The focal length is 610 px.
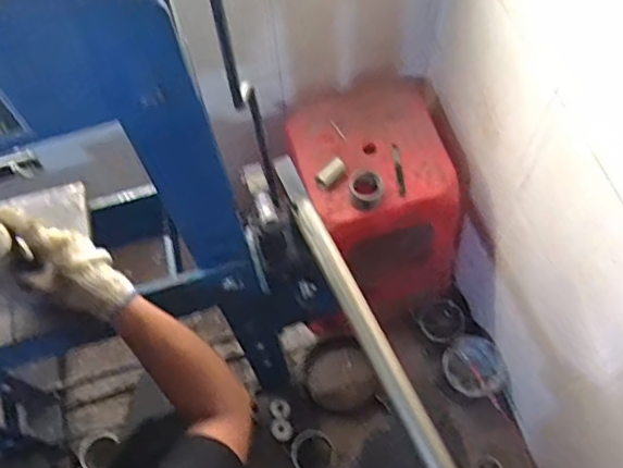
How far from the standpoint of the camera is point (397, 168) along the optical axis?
107.2cm

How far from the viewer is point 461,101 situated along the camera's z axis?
1.086 m

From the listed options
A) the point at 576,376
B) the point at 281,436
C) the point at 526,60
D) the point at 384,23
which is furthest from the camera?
the point at 281,436

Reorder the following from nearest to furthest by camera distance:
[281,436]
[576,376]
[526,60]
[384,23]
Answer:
[526,60] → [576,376] → [384,23] → [281,436]

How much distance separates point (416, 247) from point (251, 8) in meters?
0.590

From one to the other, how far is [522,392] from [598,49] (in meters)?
0.685

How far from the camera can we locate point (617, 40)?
27.02 inches

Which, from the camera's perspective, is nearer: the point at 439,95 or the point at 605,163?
the point at 605,163

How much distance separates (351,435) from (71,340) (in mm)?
634

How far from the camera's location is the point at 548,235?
922 millimetres

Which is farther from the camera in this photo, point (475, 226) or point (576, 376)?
point (475, 226)

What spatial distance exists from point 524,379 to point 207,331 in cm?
64.2

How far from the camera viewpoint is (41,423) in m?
1.260

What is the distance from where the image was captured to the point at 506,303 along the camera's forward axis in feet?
3.695

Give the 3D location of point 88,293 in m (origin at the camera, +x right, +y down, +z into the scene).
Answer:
(-0.251, 0.067, 0.685)

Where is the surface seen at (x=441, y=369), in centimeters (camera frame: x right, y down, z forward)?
(27.0, 28.0, 126.0)

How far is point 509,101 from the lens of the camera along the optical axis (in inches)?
36.04

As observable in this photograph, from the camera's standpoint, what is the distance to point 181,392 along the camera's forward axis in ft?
2.386

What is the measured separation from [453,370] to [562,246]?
463 mm

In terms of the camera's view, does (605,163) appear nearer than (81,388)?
Yes

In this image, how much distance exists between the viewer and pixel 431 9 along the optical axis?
3.618 ft

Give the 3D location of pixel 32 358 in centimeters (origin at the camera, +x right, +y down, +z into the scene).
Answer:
(-58.1, 25.9, 126.6)

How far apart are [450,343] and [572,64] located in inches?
26.50
